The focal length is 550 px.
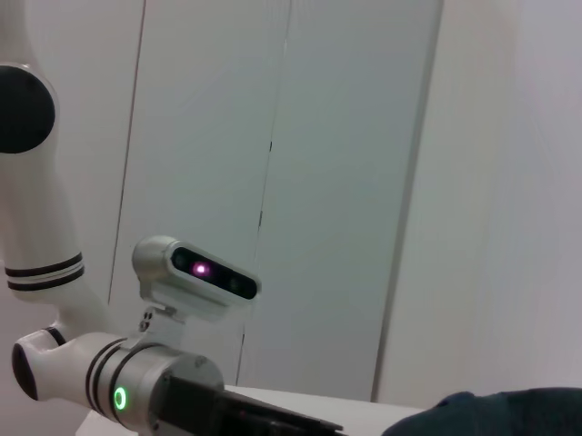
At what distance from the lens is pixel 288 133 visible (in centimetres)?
137.9

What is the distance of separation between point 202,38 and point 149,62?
0.469ft

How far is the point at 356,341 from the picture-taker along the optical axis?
4.703 feet

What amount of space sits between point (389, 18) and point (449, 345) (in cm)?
78.5

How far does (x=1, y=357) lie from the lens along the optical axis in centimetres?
144.1

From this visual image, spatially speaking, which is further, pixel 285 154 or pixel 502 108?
pixel 285 154

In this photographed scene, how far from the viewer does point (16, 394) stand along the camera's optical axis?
4.767 ft

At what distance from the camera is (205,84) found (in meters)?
1.370

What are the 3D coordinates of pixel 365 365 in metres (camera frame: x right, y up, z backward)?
(0.178, -0.380, -1.440)

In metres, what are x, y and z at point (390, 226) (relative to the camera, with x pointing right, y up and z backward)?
(0.238, -0.016, -1.395)

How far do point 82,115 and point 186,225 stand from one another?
37.3cm

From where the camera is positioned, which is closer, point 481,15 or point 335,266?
point 481,15

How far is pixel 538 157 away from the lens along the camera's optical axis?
0.838 metres

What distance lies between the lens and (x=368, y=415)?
0.693 metres

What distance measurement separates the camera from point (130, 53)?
1.364 m

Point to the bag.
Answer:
[491, 412]

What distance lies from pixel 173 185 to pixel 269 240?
281mm
